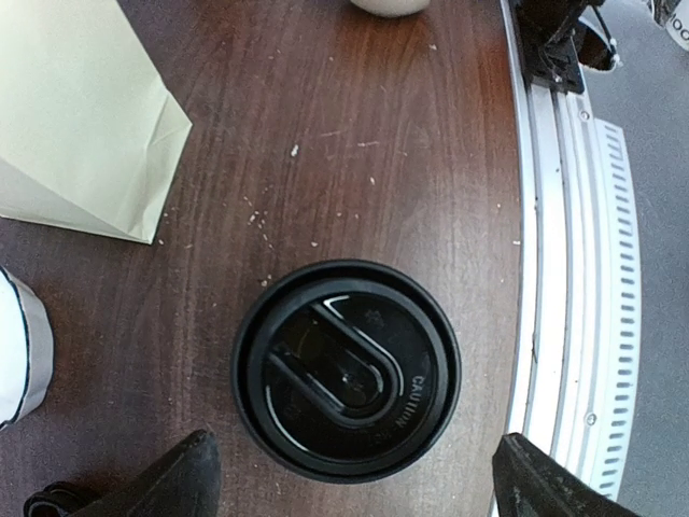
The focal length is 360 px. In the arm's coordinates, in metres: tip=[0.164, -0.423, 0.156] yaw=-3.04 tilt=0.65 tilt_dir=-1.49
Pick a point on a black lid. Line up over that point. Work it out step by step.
Black lid: pixel (346, 361)
Going straight down, the gripper lands at: (357, 437)
Error right in the picture: about -0.004 m
Error up in the picture: about 0.028 m
Picture right, in the arm's axes = (cos(yaw), sin(yaw)) = (cos(-3.04), sin(-3.04)) = (-0.995, -0.101)
Picture up, in the arm's axes = (-sin(yaw), cos(yaw)) = (0.101, -0.995)
Move = error right * picture right + error up * picture up = -0.004 * (-0.995, -0.101) + 0.028 * (0.101, -0.995) = (0.007, -0.027) m
New position = tip + move = (0.164, -0.423) + (0.007, -0.027) = (0.171, -0.450) m
Length of the move = sqrt(0.007^2 + (-0.027)^2) = 0.028 m
Already lined up (within 0.02 m)? 0.028 >= 0.02, so no
